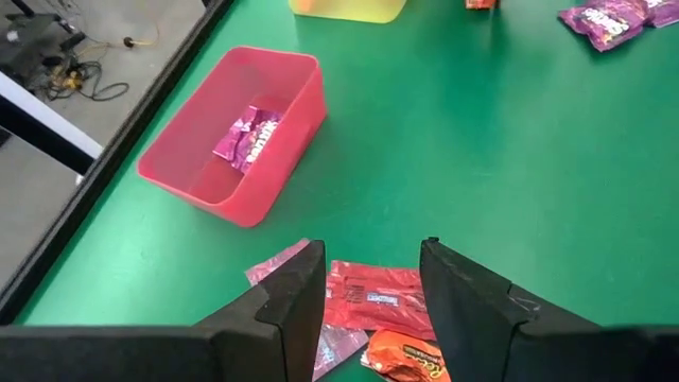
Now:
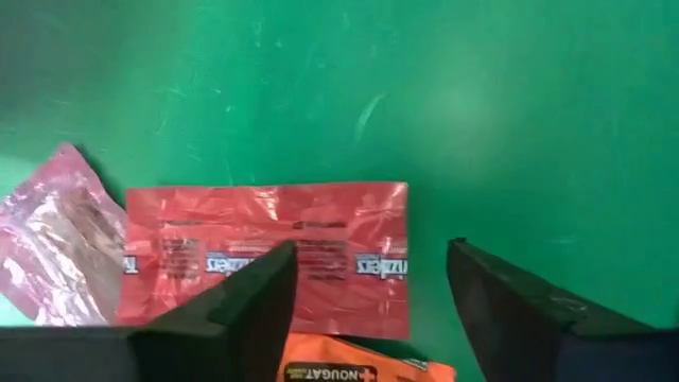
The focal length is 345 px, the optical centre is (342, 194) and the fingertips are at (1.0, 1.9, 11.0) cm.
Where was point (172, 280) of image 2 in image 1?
[348, 303]
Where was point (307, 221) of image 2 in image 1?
[415, 285]
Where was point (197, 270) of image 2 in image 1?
[362, 300]
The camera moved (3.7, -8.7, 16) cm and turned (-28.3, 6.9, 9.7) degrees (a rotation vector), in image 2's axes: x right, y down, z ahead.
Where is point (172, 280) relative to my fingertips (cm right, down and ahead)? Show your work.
In image 1: (348, 303)
Lens distortion: small
With the camera's turn undone = (348, 303) rotated by (28.3, -6.9, -9.7) degrees = (309, 130)
Parallax in y = 130 - 280 = -150 px
Pixels from centre = 130 - 194 = -64 px
Depth = (focal length × move down - pixels from centre × move ahead) / parallax = (345 × (-8.7) - (-64) × 16) / (-150) = (-3001.5 - (-1024)) / (-150) = -1977.5 / (-150) = 13.2 cm
Right of the camera = (x - centre x) × depth / focal length = (172 - 342) × 13.2 / 345 = -6.5 cm
Down from the camera = (y - centre y) × depth / focal length = (280 - 194) × 13.2 / 345 = 3.3 cm
From the fingertips = (right, down, depth) - fingertips = (-6.5, 3.3, 13.2) - (1.0, 1.9, 11.0) = (-7.5, 1.4, 2.2) cm
Would the fingertips close on that exact spot? no
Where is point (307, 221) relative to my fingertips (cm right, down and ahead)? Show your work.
In image 1: (415, 285)
Lens distortion: small
With the camera's turn undone = (415, 285) rotated by (28.3, -6.9, -9.7) degrees = (371, 102)
Parallax in y = 102 - 221 = -119 px
Pixels from centre = 102 - 194 = -92 px
Depth = (focal length × move down - pixels from centre × move ahead) / parallax = (345 × (-8.7) - (-92) × 16) / (-119) = (-3001.5 - (-1472)) / (-119) = -1529.5 / (-119) = 12.9 cm
Right of the camera = (x - centre x) × depth / focal length = (307 - 342) × 12.9 / 345 = -1.3 cm
Down from the camera = (y - centre y) × depth / focal length = (221 - 194) × 12.9 / 345 = 1.0 cm
From the fingertips = (right, down, depth) - fingertips = (-1.3, 1.0, 12.9) - (1.0, 1.9, 11.0) = (-2.3, -0.9, 1.9) cm
Would the fingertips close on that exact spot? no
